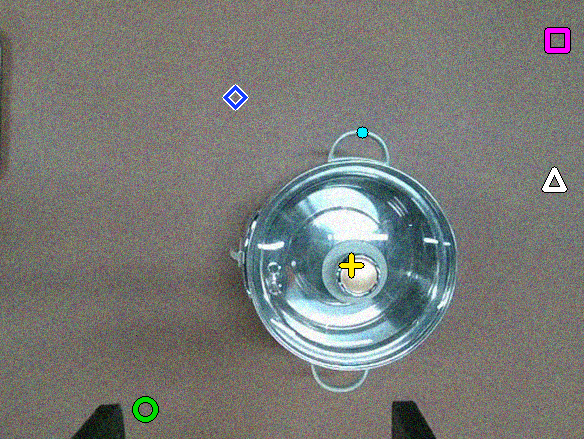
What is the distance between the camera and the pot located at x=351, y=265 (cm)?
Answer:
About 47.8 cm.
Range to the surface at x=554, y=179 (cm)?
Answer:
About 65.0 cm.
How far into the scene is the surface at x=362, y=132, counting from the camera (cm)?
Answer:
About 62.5 cm.
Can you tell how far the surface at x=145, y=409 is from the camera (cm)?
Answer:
About 65.5 cm.
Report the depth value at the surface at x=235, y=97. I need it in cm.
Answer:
About 63.8 cm.
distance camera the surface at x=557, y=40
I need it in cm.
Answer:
About 64.2 cm.
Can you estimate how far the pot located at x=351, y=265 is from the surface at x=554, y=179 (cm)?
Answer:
About 37.0 cm.
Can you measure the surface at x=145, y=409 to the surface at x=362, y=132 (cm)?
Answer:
About 50.7 cm.
